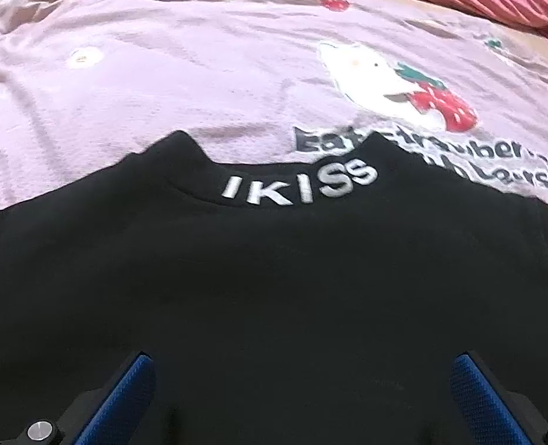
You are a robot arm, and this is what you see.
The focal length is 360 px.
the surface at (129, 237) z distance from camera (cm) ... 16.5
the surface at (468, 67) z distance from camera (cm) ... 37.4
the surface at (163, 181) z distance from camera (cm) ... 18.6
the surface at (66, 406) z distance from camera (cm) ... 11.0
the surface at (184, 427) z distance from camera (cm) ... 11.3
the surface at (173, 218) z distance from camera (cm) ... 17.6
